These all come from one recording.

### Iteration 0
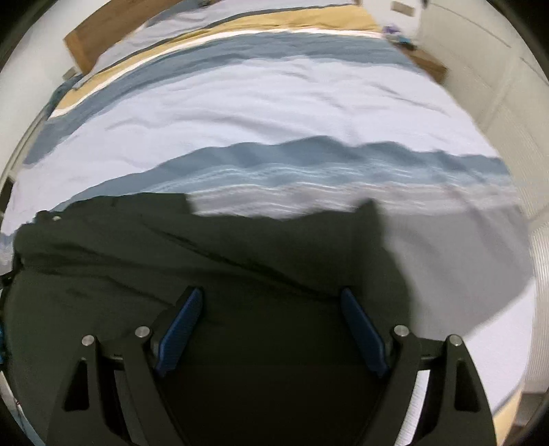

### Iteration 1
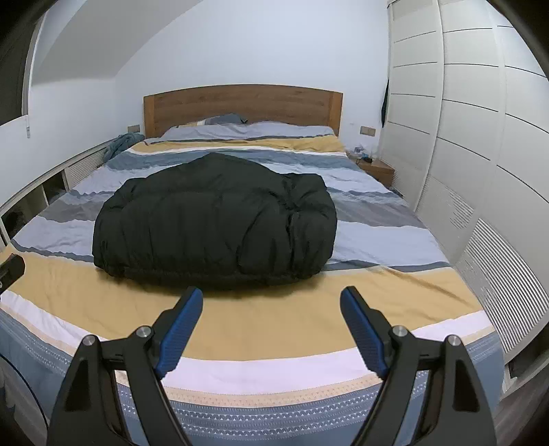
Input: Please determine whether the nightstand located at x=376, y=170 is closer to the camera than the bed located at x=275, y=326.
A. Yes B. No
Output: B
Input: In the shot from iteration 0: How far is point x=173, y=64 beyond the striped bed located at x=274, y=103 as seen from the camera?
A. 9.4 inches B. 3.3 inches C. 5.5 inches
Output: C
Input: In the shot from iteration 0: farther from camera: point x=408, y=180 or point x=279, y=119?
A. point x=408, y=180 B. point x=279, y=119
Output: B
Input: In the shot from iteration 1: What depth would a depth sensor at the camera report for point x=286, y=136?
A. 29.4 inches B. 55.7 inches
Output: B
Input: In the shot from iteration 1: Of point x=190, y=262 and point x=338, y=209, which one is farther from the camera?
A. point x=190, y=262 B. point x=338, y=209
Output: B
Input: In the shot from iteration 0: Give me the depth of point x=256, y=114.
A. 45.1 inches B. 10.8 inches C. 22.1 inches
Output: B
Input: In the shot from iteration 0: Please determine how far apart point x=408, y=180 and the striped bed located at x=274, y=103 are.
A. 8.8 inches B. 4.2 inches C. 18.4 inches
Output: A
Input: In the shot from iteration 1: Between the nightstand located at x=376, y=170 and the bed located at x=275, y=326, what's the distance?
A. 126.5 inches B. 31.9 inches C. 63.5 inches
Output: C
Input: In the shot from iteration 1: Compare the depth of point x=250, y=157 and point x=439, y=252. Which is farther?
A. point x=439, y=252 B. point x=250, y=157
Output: B
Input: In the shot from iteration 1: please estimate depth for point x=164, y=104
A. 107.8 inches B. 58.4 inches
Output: B
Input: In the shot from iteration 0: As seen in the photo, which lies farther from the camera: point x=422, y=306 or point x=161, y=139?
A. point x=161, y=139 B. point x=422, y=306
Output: A
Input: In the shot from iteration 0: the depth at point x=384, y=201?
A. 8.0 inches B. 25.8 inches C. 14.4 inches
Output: A
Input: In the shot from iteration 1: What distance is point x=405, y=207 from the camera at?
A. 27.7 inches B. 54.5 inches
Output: A
